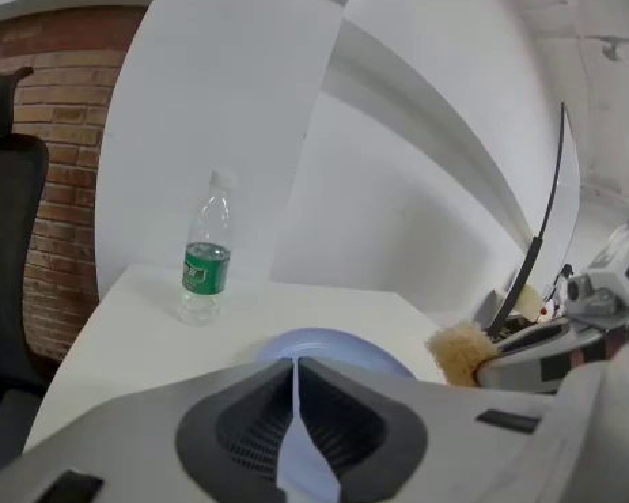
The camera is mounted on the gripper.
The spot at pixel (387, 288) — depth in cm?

100.2 cm

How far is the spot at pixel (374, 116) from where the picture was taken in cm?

65.6 cm

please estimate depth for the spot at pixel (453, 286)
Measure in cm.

134.5 cm

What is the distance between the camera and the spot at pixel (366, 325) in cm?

44.8 cm

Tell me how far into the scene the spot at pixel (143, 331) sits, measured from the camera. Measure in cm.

21.2 cm

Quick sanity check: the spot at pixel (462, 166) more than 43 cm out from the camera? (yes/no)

Yes

